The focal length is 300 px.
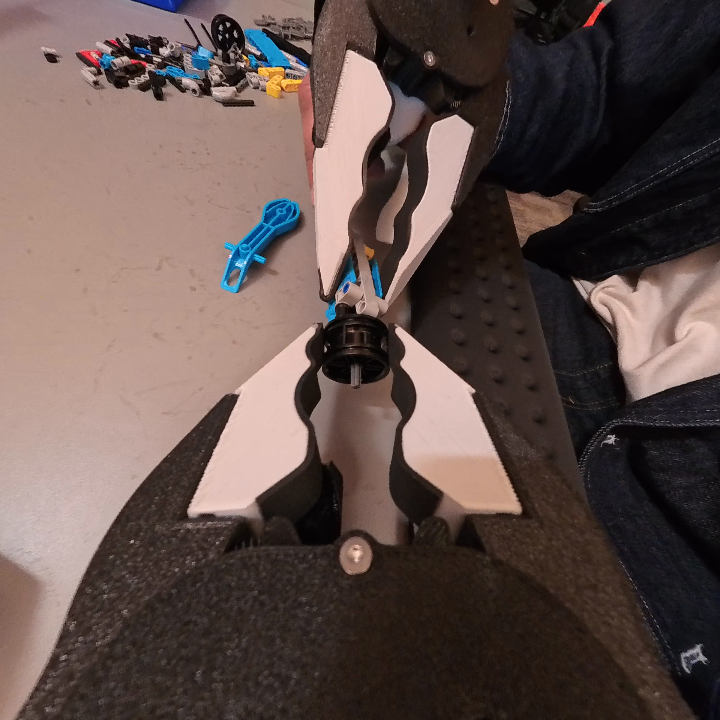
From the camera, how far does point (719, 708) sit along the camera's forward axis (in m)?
0.18

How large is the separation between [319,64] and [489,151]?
0.294ft

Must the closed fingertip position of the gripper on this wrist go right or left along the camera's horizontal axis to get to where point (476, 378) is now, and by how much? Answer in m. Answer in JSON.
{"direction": "right", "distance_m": 0.071}

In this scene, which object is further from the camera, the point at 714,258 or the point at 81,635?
the point at 714,258

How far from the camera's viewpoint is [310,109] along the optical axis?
0.17m

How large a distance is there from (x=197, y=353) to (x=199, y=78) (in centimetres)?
31.1

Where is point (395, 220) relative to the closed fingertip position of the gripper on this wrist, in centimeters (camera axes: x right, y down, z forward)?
(1.9, -6.0, 0.8)

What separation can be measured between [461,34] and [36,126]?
0.30 m

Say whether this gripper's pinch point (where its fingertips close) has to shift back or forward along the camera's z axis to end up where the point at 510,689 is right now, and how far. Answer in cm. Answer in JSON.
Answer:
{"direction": "back", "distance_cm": 11.4}

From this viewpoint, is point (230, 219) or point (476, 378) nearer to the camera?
point (476, 378)

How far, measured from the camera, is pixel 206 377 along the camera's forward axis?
167mm

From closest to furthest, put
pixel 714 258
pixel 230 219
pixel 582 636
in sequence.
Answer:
pixel 582 636 → pixel 230 219 → pixel 714 258

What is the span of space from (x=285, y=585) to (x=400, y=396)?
0.07m

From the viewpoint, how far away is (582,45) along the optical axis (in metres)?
0.28

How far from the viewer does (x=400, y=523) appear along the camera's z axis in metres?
0.15

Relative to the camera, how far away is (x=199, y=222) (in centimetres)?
21.8

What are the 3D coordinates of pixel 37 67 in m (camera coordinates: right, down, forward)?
(-0.277, -0.251, 0.259)

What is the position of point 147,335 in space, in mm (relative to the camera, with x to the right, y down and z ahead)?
(-120, -14, 171)

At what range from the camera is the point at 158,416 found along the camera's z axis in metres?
0.15

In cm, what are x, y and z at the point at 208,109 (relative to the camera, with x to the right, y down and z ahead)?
(-14.4, -23.7, 28.6)

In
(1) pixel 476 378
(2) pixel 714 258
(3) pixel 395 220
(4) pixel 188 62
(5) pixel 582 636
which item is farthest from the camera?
(4) pixel 188 62

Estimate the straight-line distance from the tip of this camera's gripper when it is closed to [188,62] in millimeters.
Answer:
364

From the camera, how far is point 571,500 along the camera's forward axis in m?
0.07

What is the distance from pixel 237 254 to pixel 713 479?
0.35 meters

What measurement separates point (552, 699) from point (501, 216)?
31.5cm

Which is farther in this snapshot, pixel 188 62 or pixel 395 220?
pixel 188 62

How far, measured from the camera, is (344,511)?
151 millimetres
